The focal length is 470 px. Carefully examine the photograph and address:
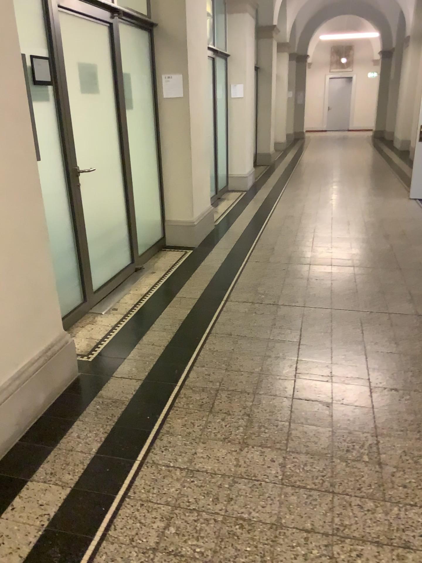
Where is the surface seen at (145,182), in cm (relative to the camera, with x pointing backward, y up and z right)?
(-466, 93, -65)

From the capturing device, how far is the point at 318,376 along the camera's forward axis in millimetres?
2654

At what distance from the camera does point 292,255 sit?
472 cm

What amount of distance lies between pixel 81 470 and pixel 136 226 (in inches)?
111

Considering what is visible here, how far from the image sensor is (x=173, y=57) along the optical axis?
4570 mm

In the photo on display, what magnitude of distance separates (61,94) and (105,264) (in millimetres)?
1425

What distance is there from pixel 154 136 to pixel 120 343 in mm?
2603

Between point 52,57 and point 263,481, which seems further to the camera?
point 52,57

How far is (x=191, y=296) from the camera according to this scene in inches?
150

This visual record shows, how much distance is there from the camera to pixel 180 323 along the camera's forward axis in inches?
131

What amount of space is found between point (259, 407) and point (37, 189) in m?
1.56

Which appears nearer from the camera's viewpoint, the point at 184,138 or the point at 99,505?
the point at 99,505

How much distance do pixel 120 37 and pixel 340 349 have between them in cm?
304

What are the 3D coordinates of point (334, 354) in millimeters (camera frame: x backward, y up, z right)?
(-2877, -487, 767)

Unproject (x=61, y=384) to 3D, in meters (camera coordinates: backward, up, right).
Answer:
(-2.57, -0.60, -0.82)

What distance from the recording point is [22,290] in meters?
2.25

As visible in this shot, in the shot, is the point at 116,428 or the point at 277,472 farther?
the point at 116,428

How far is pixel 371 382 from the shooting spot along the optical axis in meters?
2.58

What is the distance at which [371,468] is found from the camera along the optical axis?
1.98 meters

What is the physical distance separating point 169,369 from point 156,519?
1.06m

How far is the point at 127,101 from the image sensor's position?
13.2 ft

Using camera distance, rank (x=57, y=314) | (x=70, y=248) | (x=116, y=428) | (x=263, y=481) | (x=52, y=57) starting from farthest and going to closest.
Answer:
(x=70, y=248) > (x=52, y=57) > (x=57, y=314) > (x=116, y=428) > (x=263, y=481)

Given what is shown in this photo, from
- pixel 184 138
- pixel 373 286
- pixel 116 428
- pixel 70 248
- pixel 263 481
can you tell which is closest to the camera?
pixel 263 481
